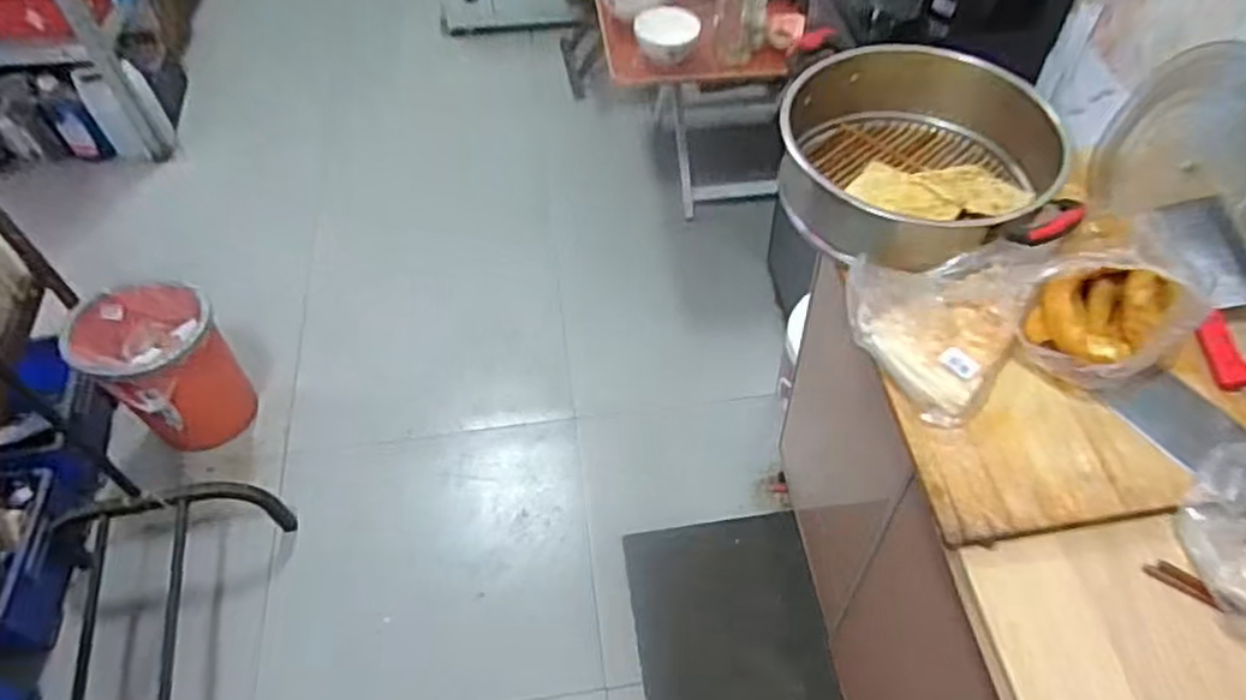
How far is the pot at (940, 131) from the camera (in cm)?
90.2
